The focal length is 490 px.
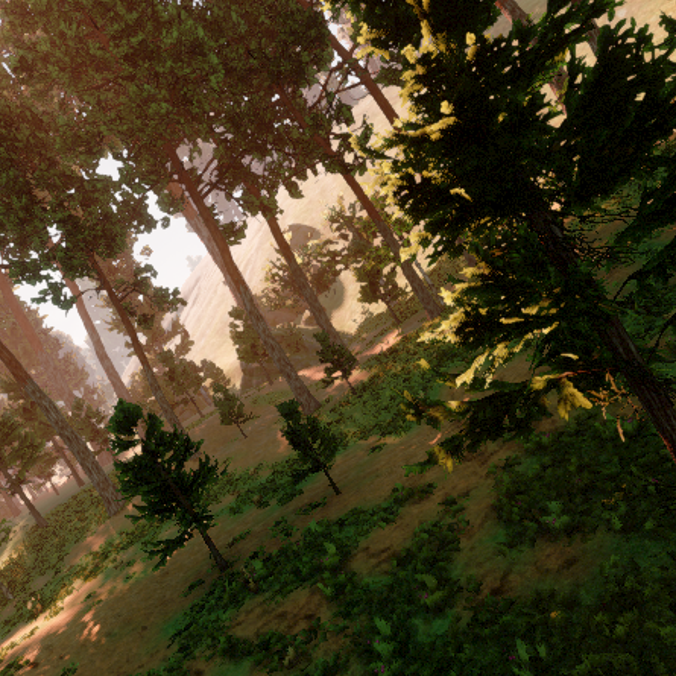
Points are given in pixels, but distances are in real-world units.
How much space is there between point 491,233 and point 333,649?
7749 mm

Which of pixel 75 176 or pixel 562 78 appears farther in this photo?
pixel 562 78

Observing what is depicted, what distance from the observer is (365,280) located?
103 feet

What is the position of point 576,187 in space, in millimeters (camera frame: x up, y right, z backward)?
(1683, 2672, -6030)

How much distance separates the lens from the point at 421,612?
8.46 m

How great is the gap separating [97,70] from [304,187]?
58.4 metres

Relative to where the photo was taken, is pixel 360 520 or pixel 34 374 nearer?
pixel 360 520

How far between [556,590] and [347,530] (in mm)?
6446

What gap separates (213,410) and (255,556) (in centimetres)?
2472

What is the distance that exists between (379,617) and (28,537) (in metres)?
32.0

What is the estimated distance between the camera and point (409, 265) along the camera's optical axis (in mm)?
26944

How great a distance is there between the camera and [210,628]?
11.7 m

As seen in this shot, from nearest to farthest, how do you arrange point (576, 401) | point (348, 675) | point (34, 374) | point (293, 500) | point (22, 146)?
point (576, 401), point (348, 675), point (293, 500), point (22, 146), point (34, 374)

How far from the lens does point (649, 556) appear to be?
7106 millimetres

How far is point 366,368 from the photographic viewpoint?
2729cm

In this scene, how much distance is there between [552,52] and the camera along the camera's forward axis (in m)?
4.95

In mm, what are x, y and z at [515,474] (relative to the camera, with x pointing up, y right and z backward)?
(-2999, 3778, -10830)

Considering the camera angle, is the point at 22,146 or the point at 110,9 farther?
the point at 22,146

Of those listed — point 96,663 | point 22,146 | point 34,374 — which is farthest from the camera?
point 34,374

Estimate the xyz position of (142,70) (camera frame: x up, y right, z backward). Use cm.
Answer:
(1147, -854, -2098)

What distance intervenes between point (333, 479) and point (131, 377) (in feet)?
167

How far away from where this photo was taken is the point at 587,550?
781 cm

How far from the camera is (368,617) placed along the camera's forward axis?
9.03m
